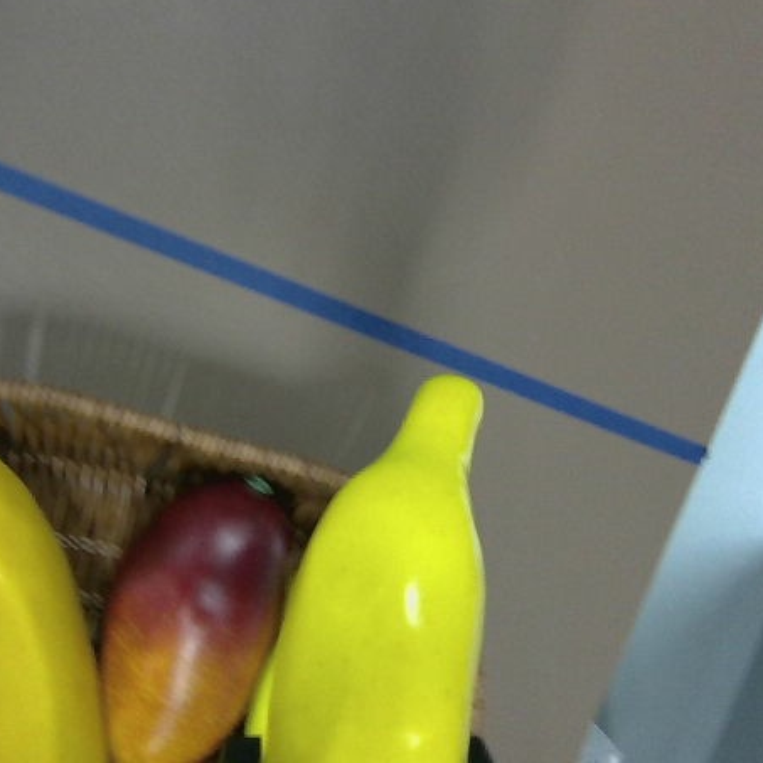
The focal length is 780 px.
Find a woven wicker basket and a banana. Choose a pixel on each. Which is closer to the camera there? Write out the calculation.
Woven wicker basket: pixel (100, 464), depth: about 31.7 cm
Banana: pixel (369, 677), depth: about 13.6 cm
Depths: 13.6 < 31.7
Closer to the camera: banana
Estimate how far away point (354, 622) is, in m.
0.142
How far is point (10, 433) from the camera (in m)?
0.310
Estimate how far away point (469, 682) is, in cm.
14.3
